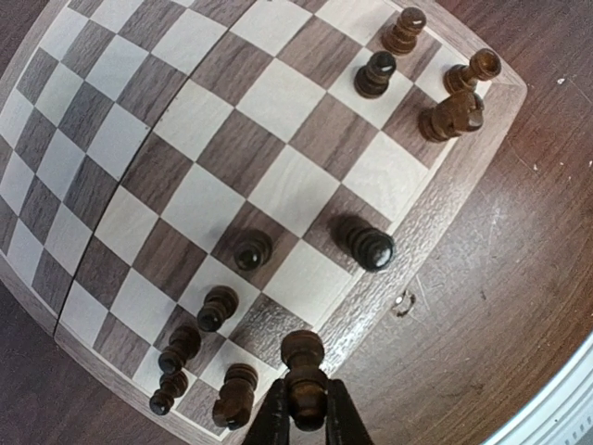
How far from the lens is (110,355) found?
143mm

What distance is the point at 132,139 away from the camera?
0.433ft

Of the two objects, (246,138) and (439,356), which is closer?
(246,138)

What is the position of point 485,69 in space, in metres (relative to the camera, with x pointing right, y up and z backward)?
(0.075, 0.068, -0.103)

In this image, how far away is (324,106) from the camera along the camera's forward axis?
133 millimetres

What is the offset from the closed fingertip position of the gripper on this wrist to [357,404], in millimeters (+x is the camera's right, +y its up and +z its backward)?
(32, -56, -82)

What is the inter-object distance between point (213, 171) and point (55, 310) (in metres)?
0.130

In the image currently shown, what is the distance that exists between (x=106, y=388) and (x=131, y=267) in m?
0.116

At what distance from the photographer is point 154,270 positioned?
0.456ft

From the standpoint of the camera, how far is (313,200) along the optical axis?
13.7cm

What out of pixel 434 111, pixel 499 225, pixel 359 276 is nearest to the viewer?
pixel 434 111

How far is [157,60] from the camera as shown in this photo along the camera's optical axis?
128mm

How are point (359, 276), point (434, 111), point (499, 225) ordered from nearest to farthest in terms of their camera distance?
1. point (434, 111)
2. point (359, 276)
3. point (499, 225)

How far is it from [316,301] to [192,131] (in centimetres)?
9.8

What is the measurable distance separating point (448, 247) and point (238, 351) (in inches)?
5.01

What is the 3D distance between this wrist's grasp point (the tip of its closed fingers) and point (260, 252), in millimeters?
53

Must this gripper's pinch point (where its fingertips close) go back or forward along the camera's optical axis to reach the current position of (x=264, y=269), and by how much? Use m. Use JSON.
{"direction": "forward", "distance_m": 0.047}

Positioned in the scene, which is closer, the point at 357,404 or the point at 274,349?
the point at 274,349

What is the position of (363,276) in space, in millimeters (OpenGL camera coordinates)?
(27, -21, -142)

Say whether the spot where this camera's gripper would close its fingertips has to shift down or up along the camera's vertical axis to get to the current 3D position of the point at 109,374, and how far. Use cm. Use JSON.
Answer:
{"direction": "down", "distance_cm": 3.0}

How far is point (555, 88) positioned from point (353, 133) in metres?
0.167

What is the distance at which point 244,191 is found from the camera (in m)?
0.136

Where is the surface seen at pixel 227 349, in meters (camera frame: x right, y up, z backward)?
(-0.038, -0.059, -0.144)

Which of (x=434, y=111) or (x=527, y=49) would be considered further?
(x=527, y=49)

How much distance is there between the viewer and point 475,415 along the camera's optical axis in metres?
0.179

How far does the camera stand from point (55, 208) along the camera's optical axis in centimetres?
13.5

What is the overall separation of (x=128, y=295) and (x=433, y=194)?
0.159 m
